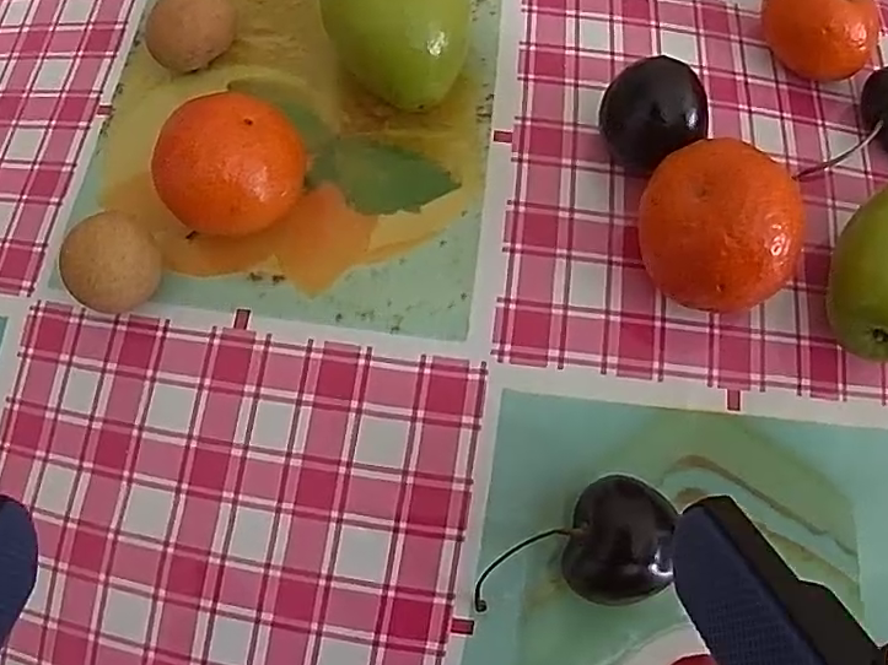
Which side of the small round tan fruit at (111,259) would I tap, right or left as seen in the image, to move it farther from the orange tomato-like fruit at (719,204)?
right
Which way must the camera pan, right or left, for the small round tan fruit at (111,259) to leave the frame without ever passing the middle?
right
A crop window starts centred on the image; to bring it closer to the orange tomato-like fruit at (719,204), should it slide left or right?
right
